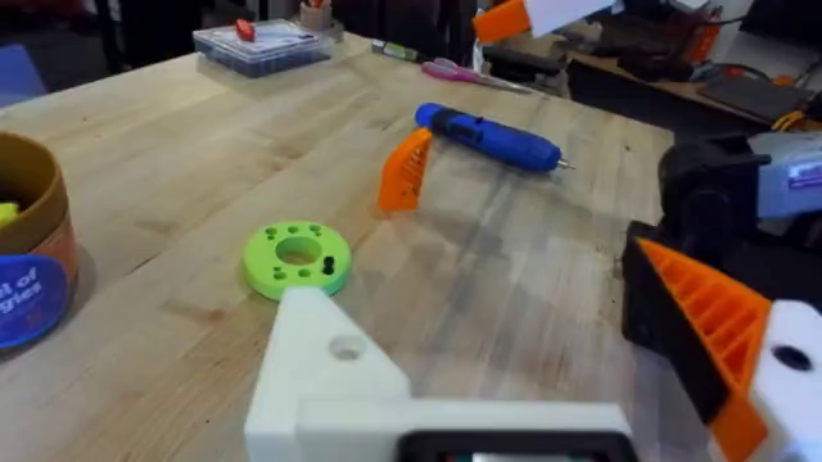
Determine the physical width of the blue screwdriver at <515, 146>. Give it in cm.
4 centimetres.

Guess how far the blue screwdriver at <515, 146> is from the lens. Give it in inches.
24 inches.

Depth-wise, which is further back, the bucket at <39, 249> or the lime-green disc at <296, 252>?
The lime-green disc.

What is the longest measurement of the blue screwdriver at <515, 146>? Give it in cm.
23 centimetres.

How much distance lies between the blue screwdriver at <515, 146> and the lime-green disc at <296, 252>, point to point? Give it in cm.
33 centimetres.

